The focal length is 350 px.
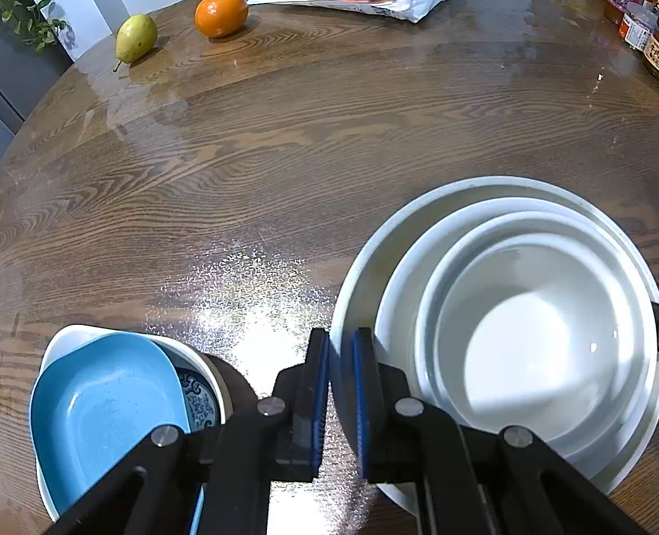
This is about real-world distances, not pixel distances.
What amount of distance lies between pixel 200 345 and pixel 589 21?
0.550m

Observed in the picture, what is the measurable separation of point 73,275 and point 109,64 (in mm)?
355

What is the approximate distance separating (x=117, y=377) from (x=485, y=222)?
202 millimetres

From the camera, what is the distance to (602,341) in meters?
0.108

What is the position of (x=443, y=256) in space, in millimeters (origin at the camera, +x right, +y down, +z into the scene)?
(41, -4, 120)

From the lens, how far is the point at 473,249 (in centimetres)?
11.3

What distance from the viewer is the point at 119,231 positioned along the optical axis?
0.230 metres

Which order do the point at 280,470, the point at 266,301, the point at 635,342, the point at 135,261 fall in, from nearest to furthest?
1. the point at 280,470
2. the point at 635,342
3. the point at 266,301
4. the point at 135,261

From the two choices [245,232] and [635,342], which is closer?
[635,342]

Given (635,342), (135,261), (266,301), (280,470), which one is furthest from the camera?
(135,261)

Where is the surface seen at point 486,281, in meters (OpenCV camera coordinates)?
(0.058, 0.005, 0.120)

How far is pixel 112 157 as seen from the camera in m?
0.269

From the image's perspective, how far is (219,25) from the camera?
0.965 feet

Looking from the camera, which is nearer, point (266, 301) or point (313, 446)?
point (313, 446)

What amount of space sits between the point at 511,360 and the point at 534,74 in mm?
259

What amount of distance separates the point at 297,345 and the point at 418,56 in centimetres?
25.6

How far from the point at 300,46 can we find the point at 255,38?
0.208ft

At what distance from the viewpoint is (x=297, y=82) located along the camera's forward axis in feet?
0.858

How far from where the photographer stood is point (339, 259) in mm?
193

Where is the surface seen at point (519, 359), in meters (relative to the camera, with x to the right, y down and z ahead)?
(0.076, 0.038, 0.122)

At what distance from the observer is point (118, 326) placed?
19.9cm

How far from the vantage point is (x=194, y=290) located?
20.0 centimetres

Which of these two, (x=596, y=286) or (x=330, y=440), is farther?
(x=330, y=440)
